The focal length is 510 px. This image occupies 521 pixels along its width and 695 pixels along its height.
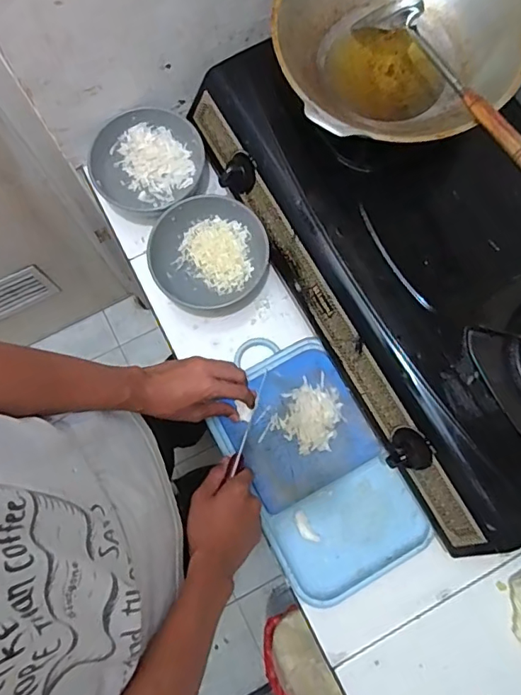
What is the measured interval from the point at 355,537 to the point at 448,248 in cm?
40.9

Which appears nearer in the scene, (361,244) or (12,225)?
(361,244)

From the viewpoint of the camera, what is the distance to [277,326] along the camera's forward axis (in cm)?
74.3

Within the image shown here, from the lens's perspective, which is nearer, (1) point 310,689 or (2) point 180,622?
(2) point 180,622

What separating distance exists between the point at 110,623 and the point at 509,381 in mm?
481

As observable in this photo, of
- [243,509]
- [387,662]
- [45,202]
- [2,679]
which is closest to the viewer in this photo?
[2,679]

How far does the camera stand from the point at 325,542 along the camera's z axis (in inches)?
26.43

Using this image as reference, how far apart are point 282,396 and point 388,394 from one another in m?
0.140

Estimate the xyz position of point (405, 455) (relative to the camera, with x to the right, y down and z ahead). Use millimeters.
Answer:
(173, 129, 624)

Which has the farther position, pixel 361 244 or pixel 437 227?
pixel 437 227

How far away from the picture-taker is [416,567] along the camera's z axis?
2.316 ft

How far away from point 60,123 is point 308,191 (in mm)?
356

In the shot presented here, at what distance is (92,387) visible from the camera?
1.718 feet

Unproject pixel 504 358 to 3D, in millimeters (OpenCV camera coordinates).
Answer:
(282, 11, 602)

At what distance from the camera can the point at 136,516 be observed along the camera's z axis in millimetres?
500

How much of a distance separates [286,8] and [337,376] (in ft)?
1.513

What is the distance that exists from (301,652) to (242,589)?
0.408m

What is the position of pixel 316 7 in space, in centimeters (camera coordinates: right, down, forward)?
(6.8, -41.2, 60.5)

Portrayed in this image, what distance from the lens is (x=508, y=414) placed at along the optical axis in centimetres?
59.7

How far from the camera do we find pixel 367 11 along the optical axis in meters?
0.654

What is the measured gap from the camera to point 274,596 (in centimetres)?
142.4

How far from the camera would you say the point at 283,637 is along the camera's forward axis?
1070 mm

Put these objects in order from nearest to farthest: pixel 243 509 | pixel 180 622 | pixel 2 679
pixel 2 679 → pixel 180 622 → pixel 243 509
